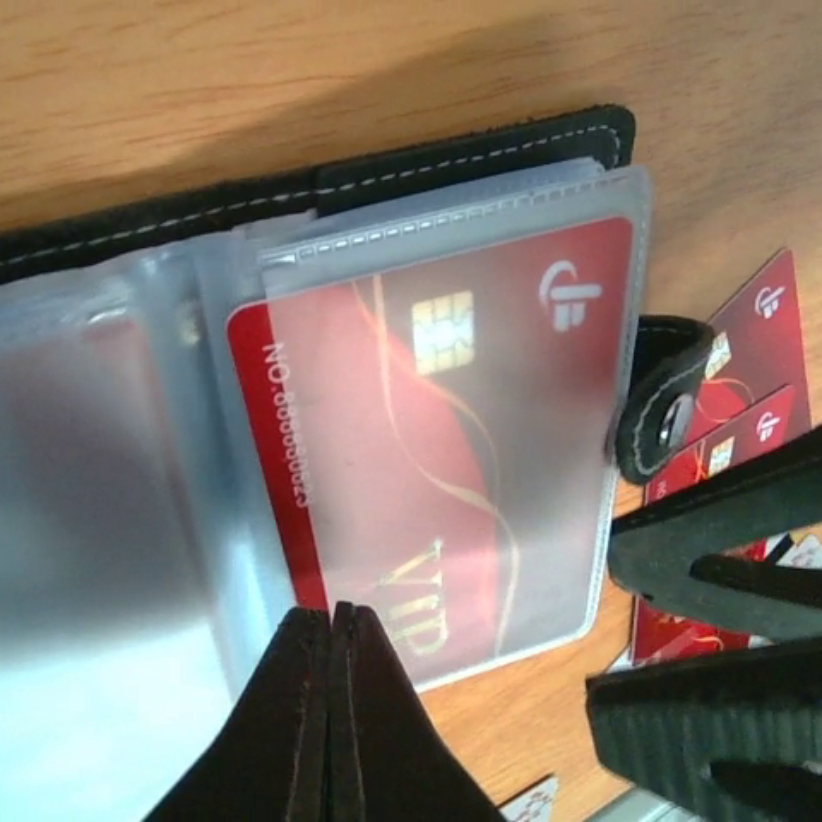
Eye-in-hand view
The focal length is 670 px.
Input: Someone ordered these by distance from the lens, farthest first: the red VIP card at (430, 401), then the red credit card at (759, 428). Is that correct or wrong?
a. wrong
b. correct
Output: a
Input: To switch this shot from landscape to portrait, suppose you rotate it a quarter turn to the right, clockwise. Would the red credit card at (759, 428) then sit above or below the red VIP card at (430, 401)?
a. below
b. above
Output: a
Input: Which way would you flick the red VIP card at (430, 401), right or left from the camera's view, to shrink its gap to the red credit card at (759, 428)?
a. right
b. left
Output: a
